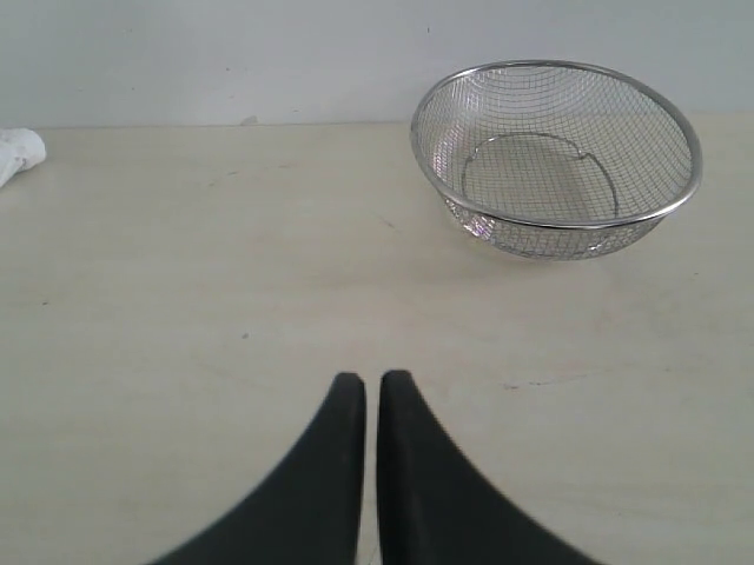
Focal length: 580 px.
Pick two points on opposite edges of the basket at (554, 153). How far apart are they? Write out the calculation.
Real span ≈ 20.4 cm
Edges: (416, 160), (702, 160)
Apparent span = 702 - 416 = 286 px
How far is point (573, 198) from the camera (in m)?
0.500
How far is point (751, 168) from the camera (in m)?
0.528
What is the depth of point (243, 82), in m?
0.660
